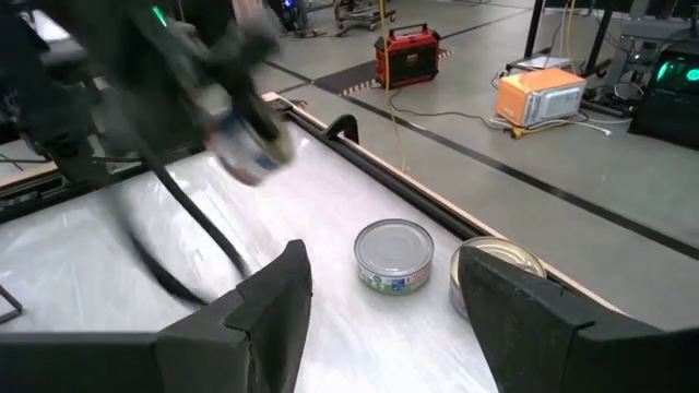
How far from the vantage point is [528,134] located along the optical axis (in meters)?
2.246

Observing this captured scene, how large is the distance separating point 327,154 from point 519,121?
6.551ft

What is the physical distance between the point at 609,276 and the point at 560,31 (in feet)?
9.214

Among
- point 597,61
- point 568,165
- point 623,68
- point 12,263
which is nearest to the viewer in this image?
point 12,263

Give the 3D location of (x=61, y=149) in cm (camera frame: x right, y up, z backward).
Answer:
(-43.5, 7.4, -52.5)

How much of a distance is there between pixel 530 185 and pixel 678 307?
31.07 inches

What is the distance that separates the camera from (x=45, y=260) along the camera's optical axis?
0.475 metres

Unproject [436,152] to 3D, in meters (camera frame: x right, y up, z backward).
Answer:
(0.504, 0.282, -2.165)

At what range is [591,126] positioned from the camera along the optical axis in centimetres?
226.8

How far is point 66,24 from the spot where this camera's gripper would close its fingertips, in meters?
0.247

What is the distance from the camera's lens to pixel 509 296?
76mm

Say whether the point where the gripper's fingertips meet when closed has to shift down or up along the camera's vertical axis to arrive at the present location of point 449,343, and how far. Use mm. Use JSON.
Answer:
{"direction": "down", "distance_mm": 117}

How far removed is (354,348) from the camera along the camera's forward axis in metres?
0.339

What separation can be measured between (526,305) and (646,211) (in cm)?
204.5

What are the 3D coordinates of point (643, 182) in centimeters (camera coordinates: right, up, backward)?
(147.3, 8.1, -178.7)

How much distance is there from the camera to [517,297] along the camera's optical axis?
73 millimetres

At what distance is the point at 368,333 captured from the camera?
0.350 metres

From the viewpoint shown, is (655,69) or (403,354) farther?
(655,69)

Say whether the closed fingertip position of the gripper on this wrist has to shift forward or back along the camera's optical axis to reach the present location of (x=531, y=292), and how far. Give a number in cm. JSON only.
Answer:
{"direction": "back", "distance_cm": 3.7}

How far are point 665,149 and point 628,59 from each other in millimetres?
656

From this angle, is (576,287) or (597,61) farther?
(597,61)

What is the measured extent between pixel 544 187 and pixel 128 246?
1.873m

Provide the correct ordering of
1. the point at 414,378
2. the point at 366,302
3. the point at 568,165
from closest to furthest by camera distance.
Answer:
the point at 414,378 < the point at 366,302 < the point at 568,165

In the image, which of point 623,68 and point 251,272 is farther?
point 623,68

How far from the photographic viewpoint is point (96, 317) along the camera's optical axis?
15.57 inches

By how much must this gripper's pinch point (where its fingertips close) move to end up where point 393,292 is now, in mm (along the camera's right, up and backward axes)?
(32, -80, -266)

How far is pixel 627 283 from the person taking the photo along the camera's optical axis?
1337 millimetres
